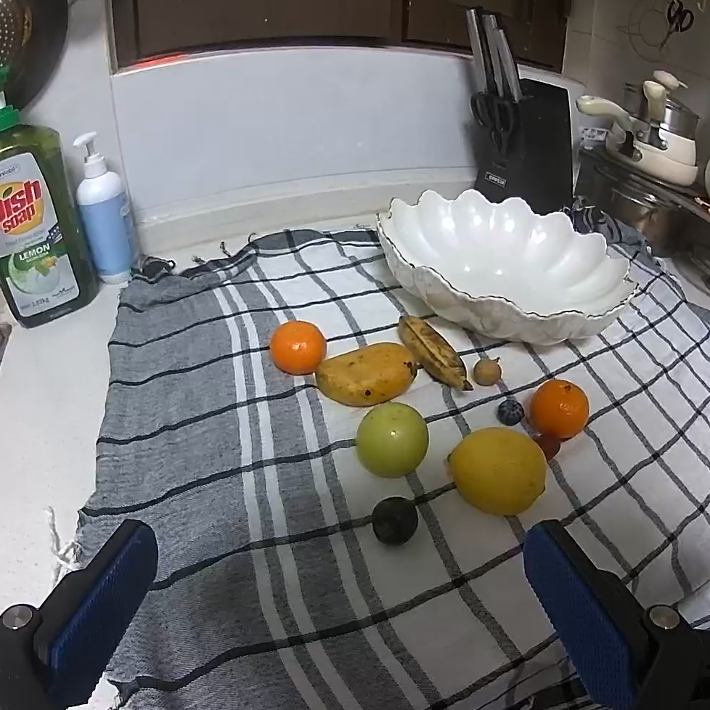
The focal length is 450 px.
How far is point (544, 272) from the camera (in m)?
0.497
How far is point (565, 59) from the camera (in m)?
0.600
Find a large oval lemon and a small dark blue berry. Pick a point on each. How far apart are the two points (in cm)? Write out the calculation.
Large oval lemon: at (496, 464), depth ≈ 25.0 cm
Small dark blue berry: at (396, 517), depth ≈ 25.4 cm
Gap in the image plane ≈ 6.7 cm
Depth gap = 25.4 - 25.0 = 0.4 cm
Straight-line distance = sqrt(gap in the image plane^2 + depth gap^2) = sqrt(6.7^2 + 0.4^2) = 6.7 cm
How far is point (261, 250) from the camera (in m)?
0.516
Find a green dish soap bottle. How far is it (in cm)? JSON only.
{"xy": [17, 179], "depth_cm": 31.5}
